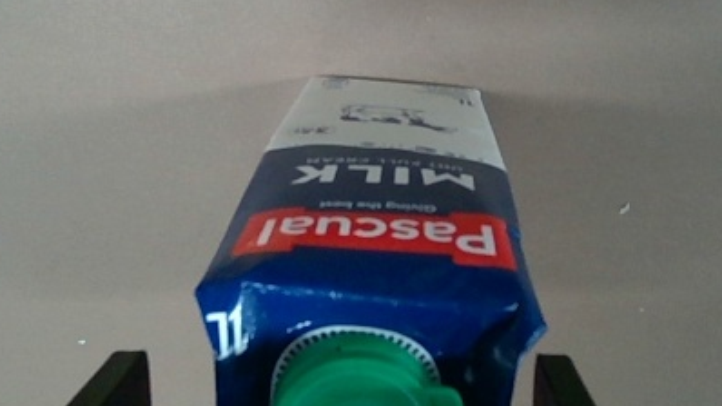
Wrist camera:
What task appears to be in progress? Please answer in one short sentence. The gripper appears to be positioned to grasp a milk carton.
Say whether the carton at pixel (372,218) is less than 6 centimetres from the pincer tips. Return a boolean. True
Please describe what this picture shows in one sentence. The picture shows a blue and white Pascual milk carton with a green cap on a plain, light brownish-grey surface, with dark gripper fingers visible on either side at the bottom edge.
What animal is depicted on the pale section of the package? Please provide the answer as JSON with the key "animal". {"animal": "cow"}
